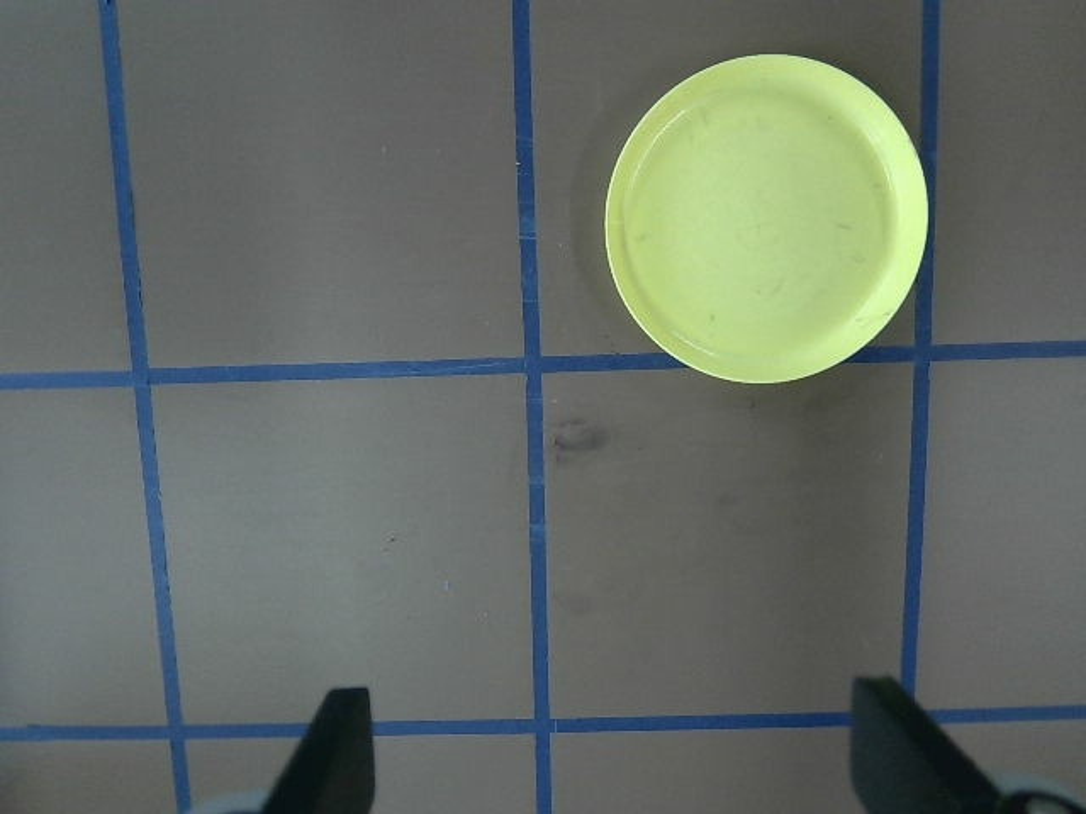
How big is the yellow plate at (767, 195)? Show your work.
Real span ≈ 18.5 cm
Opposite edges: (619, 291), (912, 145)
Apparent span = sqrt((912 - 619)^2 + (291 - 145)^2) = 327 px
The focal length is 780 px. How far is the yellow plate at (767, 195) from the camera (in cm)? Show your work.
Depth = focal length * real span / apparent span = 780 * 18.5 / 327 = 44.1 cm
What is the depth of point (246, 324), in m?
0.483
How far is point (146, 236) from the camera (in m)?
0.476
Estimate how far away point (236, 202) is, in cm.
47.3
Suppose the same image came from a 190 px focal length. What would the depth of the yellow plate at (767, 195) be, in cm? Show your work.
Depth = focal length * real span / apparent span = 190 * 18.5 / 327 = 10.7 cm
